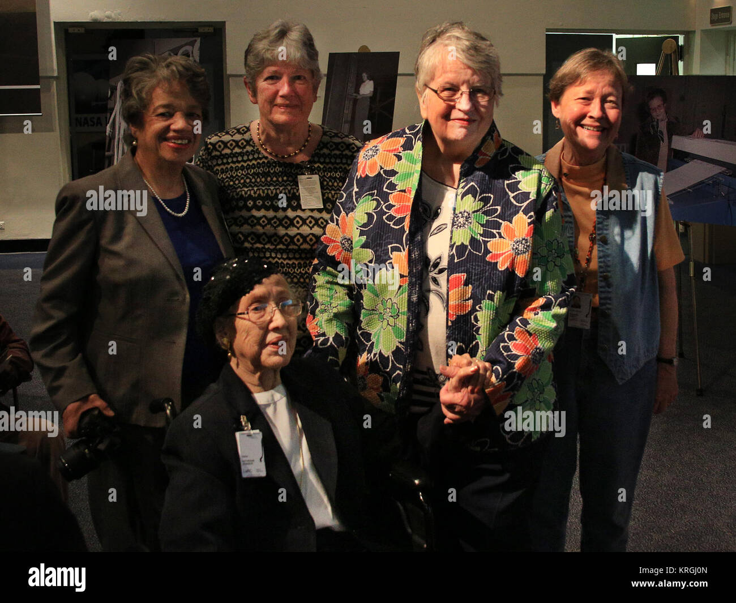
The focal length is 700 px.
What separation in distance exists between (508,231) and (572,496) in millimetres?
1882

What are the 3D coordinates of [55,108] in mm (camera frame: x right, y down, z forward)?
(-1085, -669, 2422)

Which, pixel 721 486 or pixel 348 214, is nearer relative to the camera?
pixel 348 214

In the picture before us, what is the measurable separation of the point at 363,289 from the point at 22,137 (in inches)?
60.1

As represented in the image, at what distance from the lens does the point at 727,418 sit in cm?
376

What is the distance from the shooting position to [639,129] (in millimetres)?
3621

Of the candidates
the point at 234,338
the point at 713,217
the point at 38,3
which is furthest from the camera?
the point at 713,217

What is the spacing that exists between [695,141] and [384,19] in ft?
7.43

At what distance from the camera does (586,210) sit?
6.62ft

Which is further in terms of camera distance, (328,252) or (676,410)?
(676,410)

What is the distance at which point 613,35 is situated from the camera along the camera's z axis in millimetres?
4820

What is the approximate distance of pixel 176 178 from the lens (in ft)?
5.76

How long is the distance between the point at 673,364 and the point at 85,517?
1977mm

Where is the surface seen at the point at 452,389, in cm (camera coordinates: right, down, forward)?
(19, 20, 158)

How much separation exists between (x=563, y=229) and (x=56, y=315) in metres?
1.26

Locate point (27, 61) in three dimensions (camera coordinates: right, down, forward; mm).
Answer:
(-1158, -814, 2375)

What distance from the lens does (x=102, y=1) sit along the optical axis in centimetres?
250

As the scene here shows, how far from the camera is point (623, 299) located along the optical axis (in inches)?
78.2

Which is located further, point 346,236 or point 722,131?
point 722,131

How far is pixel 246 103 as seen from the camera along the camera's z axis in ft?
7.43

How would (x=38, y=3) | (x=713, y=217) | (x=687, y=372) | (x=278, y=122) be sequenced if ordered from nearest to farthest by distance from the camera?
(x=278, y=122), (x=38, y=3), (x=713, y=217), (x=687, y=372)

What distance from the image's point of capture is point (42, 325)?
1.66 metres

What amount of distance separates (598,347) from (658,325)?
0.23 metres
